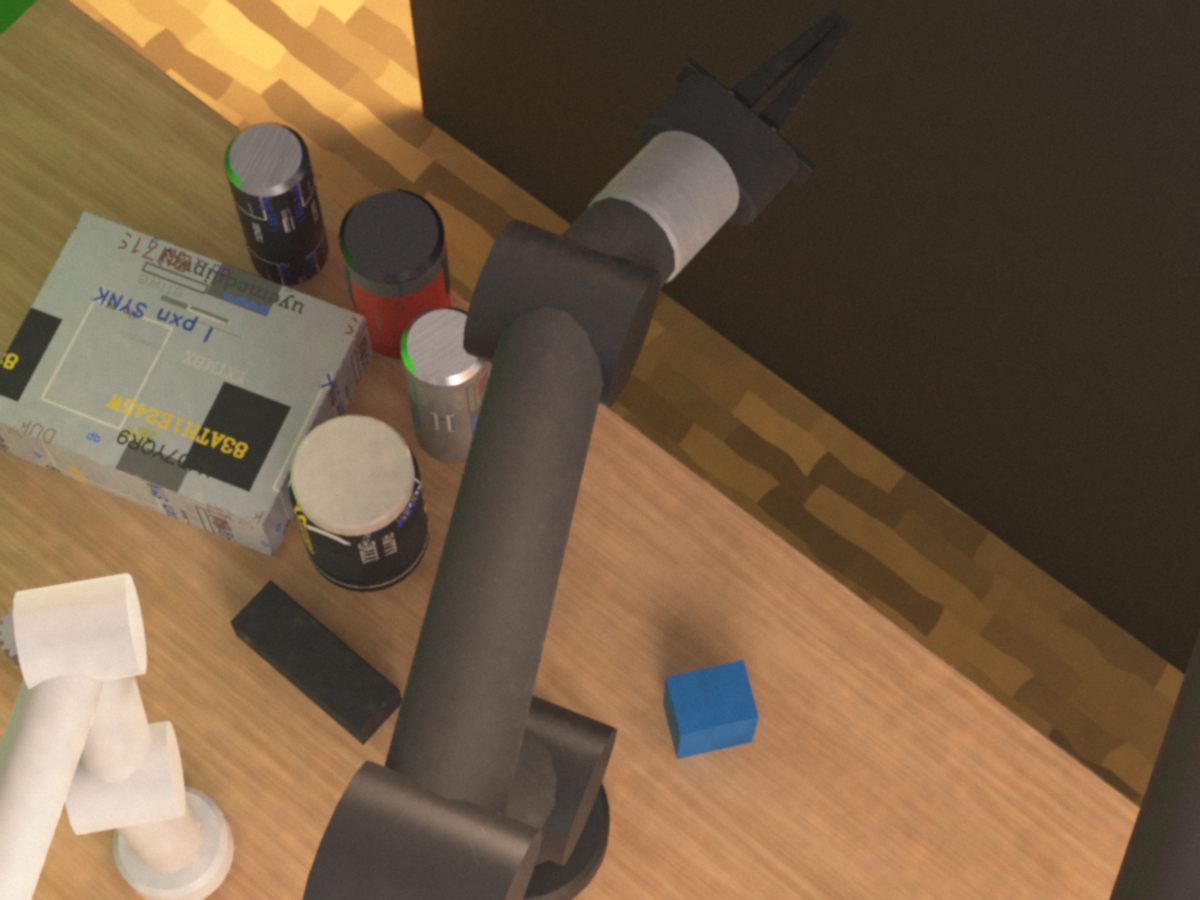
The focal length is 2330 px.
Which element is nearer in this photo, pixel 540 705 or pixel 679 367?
pixel 540 705

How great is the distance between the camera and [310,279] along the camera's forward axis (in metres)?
1.565

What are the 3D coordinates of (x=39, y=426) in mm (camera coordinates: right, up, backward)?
(-352, 15, -1464)

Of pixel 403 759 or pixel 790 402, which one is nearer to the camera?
pixel 403 759

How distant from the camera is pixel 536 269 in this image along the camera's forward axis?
1289 millimetres

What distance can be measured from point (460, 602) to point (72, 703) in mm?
203

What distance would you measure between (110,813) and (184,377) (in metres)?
0.343

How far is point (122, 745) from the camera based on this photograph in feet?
3.983

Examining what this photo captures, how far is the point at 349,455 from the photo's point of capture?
4.585 ft

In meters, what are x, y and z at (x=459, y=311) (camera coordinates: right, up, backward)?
(-0.085, 0.084, -1.415)

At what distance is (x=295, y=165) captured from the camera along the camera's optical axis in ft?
4.759

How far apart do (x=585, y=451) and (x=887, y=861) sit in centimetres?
35.3

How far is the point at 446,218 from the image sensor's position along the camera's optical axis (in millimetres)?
2333

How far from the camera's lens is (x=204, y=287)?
1.501 metres

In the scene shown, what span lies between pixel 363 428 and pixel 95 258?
0.784 feet

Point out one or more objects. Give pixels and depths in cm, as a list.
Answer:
- can (394, 263): 143.9 cm
- block (710, 709): 140.0 cm

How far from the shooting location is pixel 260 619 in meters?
1.446

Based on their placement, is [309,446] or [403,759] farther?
[309,446]
